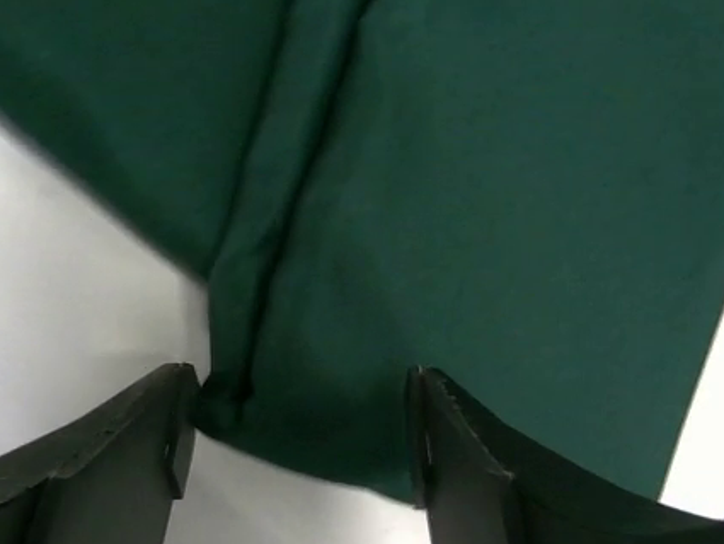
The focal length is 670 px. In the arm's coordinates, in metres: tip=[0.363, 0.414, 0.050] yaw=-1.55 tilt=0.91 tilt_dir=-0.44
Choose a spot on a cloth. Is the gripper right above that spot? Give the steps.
Cloth: pixel (464, 133)
Spot straight below the gripper: (293, 378)
Error right in the picture ≈ 0.056 m
Error up in the picture ≈ 0.060 m
Picture right, in the arm's axes = (cos(yaw), sin(yaw)) = (cos(-1.55), sin(-1.55)) = (0.021, -1.000)
Picture up, in the arm's axes = (-sin(yaw), cos(yaw)) = (1.000, 0.021)
Move = error right × picture right + error up × picture up = 0.056 × (0.021, -1.000) + 0.060 × (1.000, 0.021) = (0.061, -0.055) m
New position = tip + move = (0.363, 0.414) + (0.061, -0.055) = (0.424, 0.359) m
Length of the move = √(0.061² + (-0.055)²) = 0.082 m
Lined up (within 0.02 m)? 0.082 ≥ 0.02, so no
